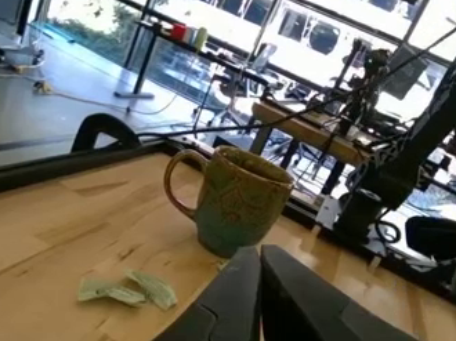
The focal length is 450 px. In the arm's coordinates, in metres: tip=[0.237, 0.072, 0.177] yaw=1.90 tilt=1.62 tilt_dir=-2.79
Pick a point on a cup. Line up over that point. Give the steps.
Cup: at (245, 188)
Going straight down, the gripper lands: below the picture
Offset right in the picture ≈ 0.049 m
Offset up in the picture ≈ 0.378 m
Picture right, in the arm's axes = (cos(yaw), sin(yaw)) = (cos(1.90), sin(1.90)) = (-0.323, 0.946)
Picture up, in the arm's axes = (-sin(yaw), cos(yaw)) = (-0.946, -0.323)
Move = offset right * picture right + offset up * picture up = 0.049 * (-0.323, 0.946) + 0.378 * (-0.946, -0.323) = (-0.373, -0.076) m
Goal = tip + move = (0.237, 0.072) + (-0.373, -0.076) = (-0.136, -0.004) m
Distance to move = sqrt((-0.373)^2 + (-0.076)^2) = 0.381 m
Lined up to begin with (within 0.02 m)? 0.381 >= 0.02, so no
